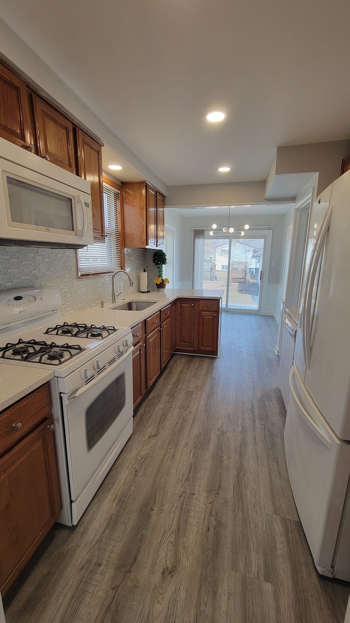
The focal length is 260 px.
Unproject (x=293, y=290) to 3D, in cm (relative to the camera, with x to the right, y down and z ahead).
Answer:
(164, -29, 354)

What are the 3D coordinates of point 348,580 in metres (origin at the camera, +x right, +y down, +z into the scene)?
(0.78, 1.21, 1.16)

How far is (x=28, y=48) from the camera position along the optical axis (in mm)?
1368

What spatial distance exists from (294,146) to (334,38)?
128cm

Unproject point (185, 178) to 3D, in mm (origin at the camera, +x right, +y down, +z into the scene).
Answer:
(151, -1880, 3619)

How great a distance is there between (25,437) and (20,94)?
1.67m

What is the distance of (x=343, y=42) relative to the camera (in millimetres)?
1321

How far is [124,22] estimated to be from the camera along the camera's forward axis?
1.22 meters

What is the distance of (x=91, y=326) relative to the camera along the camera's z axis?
1.84 meters

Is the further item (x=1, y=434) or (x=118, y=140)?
(x=118, y=140)

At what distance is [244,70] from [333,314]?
153cm

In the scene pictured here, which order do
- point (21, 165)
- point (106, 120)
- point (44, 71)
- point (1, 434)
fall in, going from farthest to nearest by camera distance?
point (106, 120), point (44, 71), point (21, 165), point (1, 434)

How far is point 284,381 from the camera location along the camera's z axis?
8.41ft

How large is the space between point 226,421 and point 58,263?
2.00 m

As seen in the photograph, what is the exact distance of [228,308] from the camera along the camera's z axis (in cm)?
714

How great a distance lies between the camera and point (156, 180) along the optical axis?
3527 millimetres

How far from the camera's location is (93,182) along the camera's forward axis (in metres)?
2.03

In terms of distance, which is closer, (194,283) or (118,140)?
(118,140)

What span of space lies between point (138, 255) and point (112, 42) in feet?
8.29

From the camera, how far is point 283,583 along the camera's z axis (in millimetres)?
1163

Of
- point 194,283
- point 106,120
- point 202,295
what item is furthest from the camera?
point 194,283

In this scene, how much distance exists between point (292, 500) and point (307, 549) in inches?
11.1

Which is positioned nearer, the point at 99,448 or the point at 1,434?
the point at 1,434
